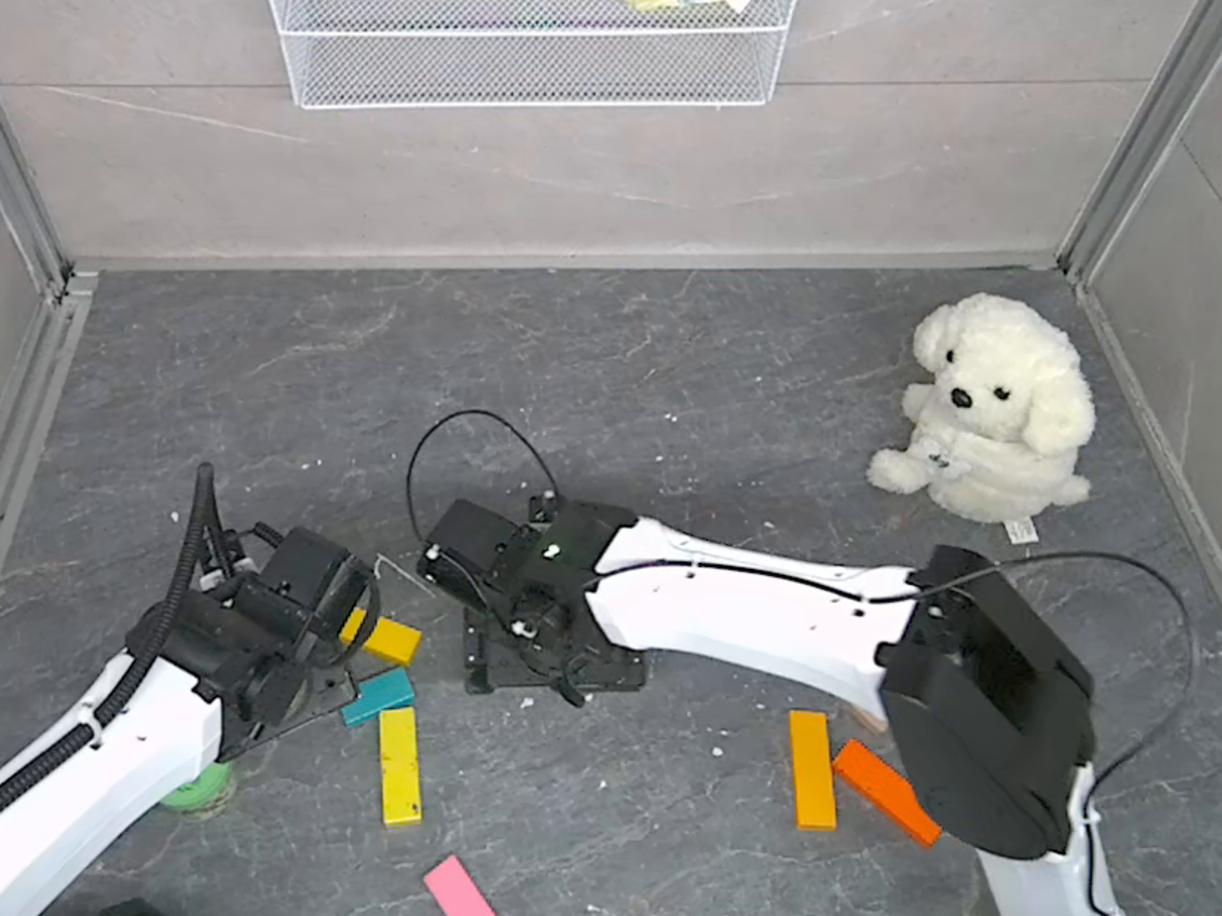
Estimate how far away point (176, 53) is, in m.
1.061
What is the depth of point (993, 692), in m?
0.531
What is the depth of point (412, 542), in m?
0.716
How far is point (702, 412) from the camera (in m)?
1.105
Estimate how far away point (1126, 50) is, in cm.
106.0
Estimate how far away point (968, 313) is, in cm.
93.0
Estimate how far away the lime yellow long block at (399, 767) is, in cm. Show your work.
Real span ≈ 9.3 cm
Edges: (399, 706), (399, 828)
Span in pixels = 828 - 706 = 122 px
Focal length ≈ 1080 px
Distance from the camera = focal length * real span / span in pixels = 1080 * 9.3 / 122 = 82.3 cm
